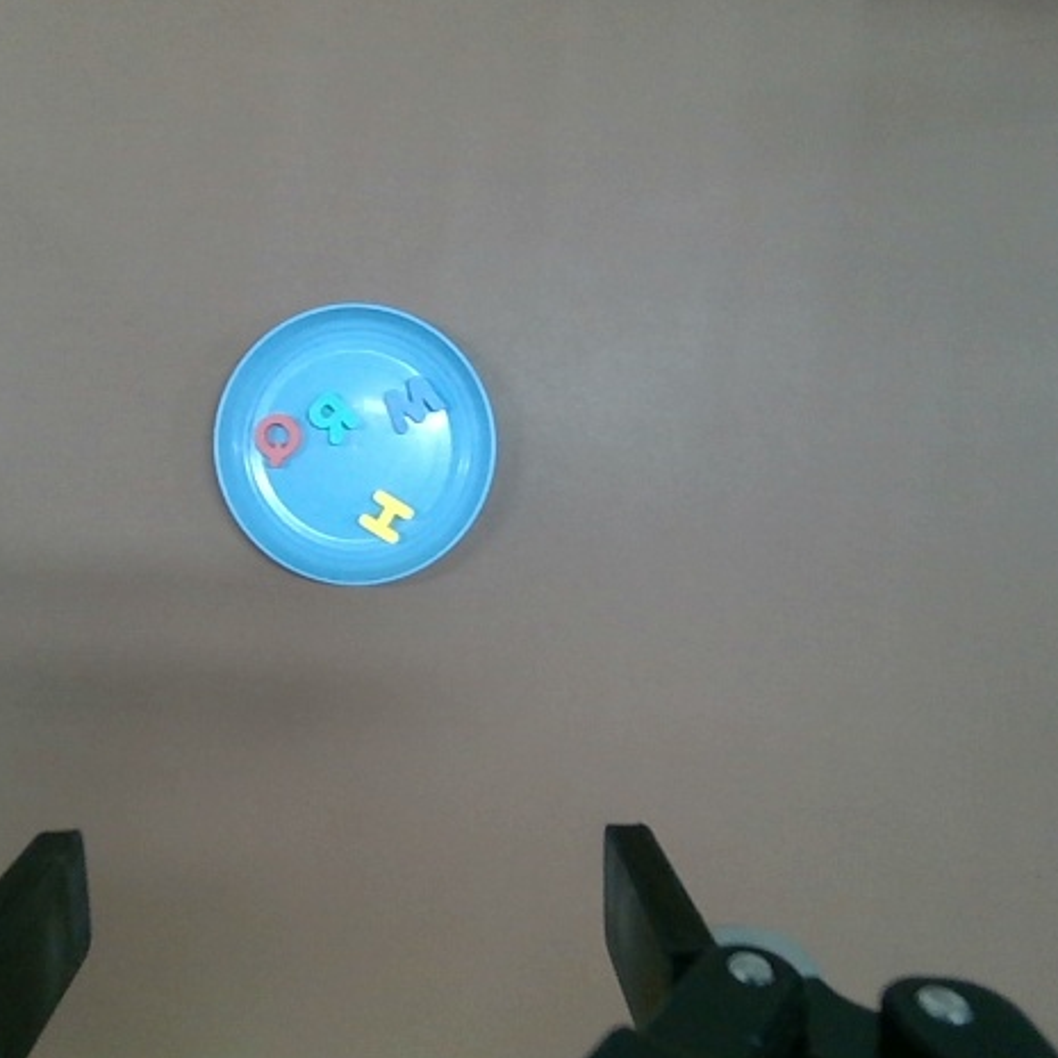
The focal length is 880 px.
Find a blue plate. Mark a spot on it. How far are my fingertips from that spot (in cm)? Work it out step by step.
Where the fingertips would meet: pixel (347, 838), depth: about 16.4 cm
Blue plate: pixel (358, 428), depth: about 63.2 cm
Ahead = object depth - fingertip depth = 63.2 - 16.4 = 46.8 cm
Right of the fingertips: about -2.3 cm
Down from the fingertips: about -12.3 cm
Distance = sqrt(ahead^2 + right^2 + down^2) = sqrt(46.8^2 + (-2.3)^2 + (-12.3)^2) = 48.4 cm
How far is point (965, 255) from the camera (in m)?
0.63
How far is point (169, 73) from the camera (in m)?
0.62
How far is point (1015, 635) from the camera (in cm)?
65.0
